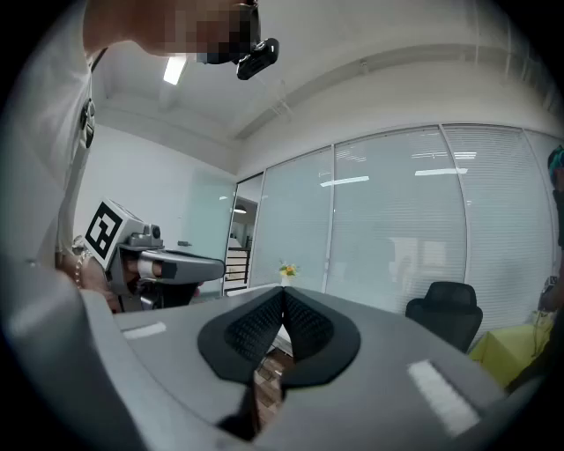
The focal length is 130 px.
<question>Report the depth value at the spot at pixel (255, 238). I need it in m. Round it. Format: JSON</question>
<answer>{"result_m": 1.9}</answer>
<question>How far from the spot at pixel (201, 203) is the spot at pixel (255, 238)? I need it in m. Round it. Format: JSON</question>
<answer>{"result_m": 1.2}</answer>
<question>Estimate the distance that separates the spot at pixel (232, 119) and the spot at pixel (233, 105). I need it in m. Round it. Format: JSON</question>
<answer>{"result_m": 0.3}</answer>
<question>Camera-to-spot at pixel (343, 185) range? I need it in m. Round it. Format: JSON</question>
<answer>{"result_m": 1.2}</answer>
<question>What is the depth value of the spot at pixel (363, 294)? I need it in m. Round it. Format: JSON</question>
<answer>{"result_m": 0.9}</answer>
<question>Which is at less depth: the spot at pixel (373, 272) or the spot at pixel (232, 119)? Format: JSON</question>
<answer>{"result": "spot at pixel (373, 272)"}</answer>
